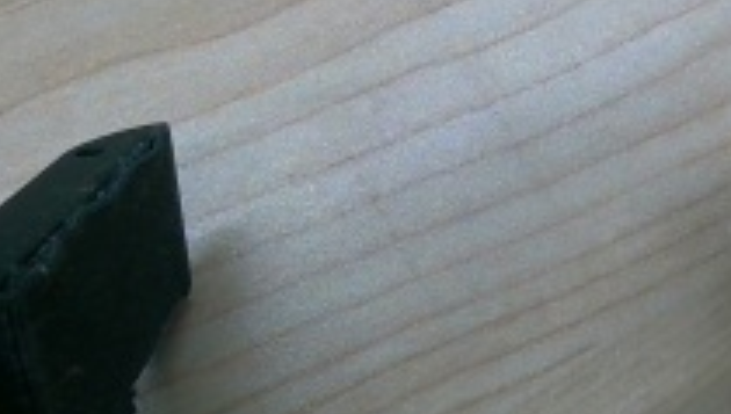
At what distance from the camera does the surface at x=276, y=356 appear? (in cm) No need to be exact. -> 10 cm
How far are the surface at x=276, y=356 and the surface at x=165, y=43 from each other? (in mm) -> 53 mm
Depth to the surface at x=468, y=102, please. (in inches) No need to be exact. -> 4 in
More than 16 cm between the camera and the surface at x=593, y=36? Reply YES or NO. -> NO
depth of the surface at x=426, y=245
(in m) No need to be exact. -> 0.10 m
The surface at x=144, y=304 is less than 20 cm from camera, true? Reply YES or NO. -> YES
